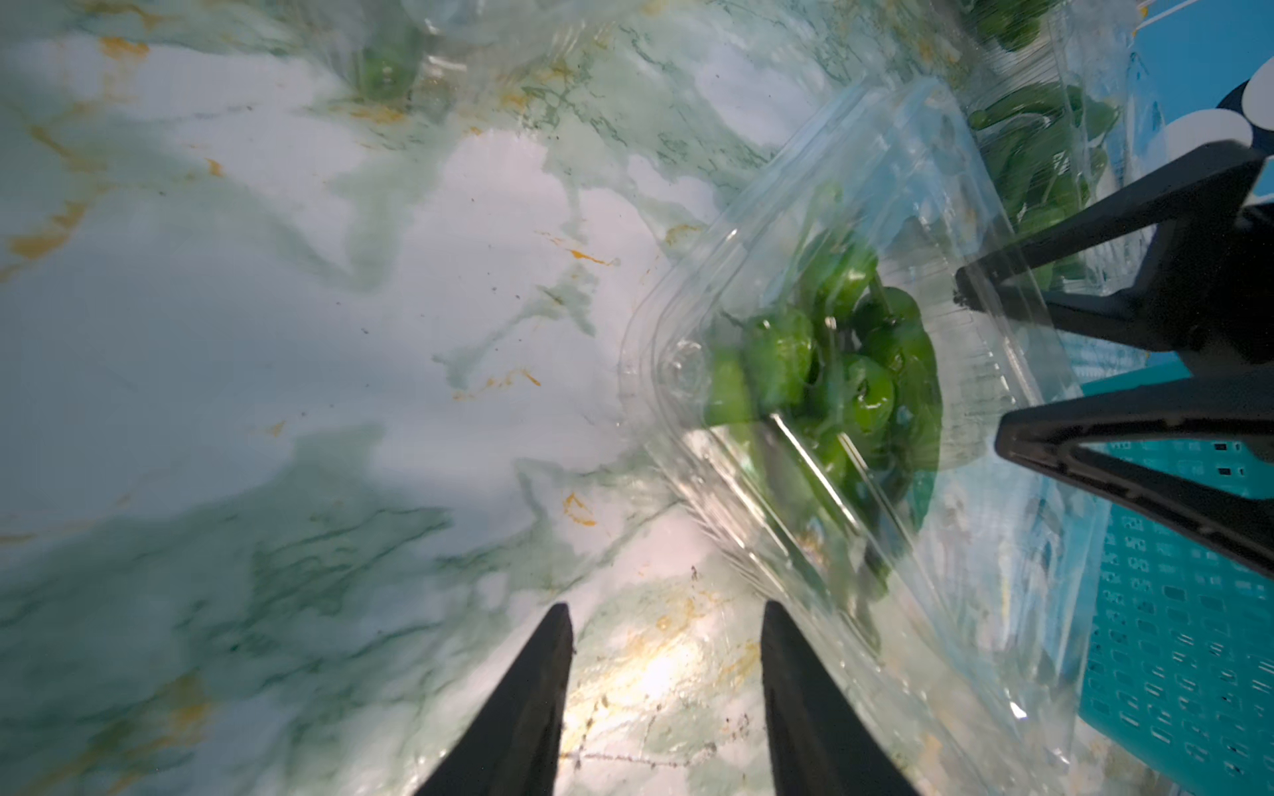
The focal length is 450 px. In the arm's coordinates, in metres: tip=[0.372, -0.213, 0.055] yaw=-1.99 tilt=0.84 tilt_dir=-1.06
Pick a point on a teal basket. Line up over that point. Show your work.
Teal basket: pixel (1178, 678)
Spot straight below the gripper: (576, 579)
Offset right in the image ≈ 0.323 m
Offset up in the image ≈ -0.081 m
Image right, in the arm's axes = (cos(yaw), sin(yaw)) = (cos(-1.99), sin(-1.99)) = (-0.407, -0.913)
Image up, in the arm's axes = (-sin(yaw), cos(yaw)) = (0.913, -0.407)
Move = offset right × image right + offset up × image up = 0.323 × (-0.407, -0.913) + (-0.081) × (0.913, -0.407) = (-0.205, -0.262) m
New position = tip + move = (0.372, -0.213) + (-0.205, -0.262) = (0.167, -0.475) m
Distance to move = √((-0.205)² + (-0.262)²) = 0.333 m
Lined up before moving (within 0.02 m)? 0.333 ≥ 0.02, so no
